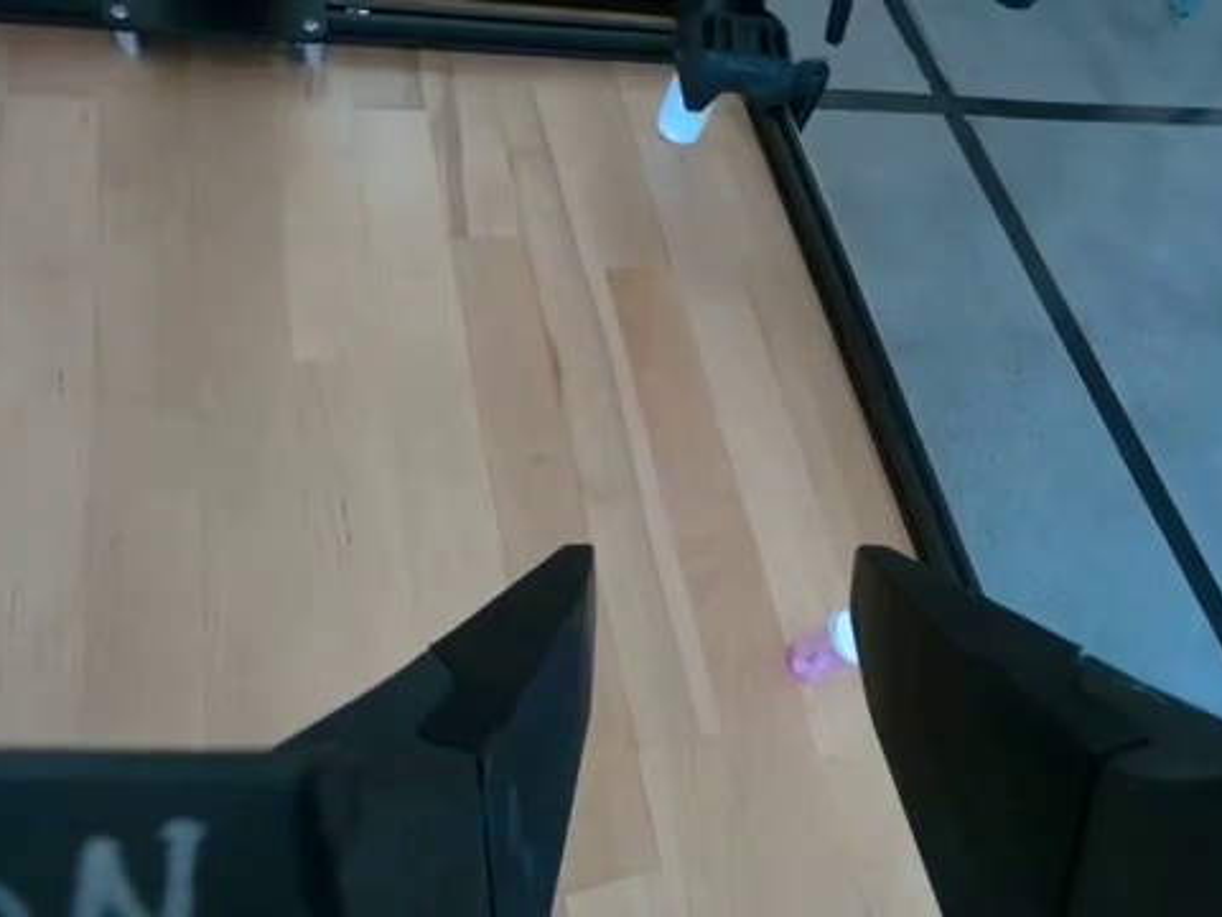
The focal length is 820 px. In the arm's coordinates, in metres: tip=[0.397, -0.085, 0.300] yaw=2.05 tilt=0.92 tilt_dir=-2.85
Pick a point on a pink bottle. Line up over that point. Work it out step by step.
Pink bottle: at (813, 661)
Going straight down, the gripper lands at: (490, 830)
Offset right in the picture ≈ 0.160 m
Offset up in the picture ≈ 0.086 m
Picture right, in the arm's axes = (cos(yaw), sin(yaw)) = (cos(2.05), sin(2.05)) = (-0.461, 0.887)
Picture up, in the arm's axes = (-sin(yaw), cos(yaw)) = (-0.887, -0.461)
Move = offset right × picture right + offset up × picture up = 0.160 × (-0.461, 0.887) + 0.086 × (-0.887, -0.461) = (-0.150, 0.102) m
New position = tip + move = (0.397, -0.085) + (-0.150, 0.102) = (0.247, 0.017) m
Length of the move = √((-0.150)² + 0.102²) = 0.181 m
Already lined up (within 0.02 m)? 0.181 ≥ 0.02, so no
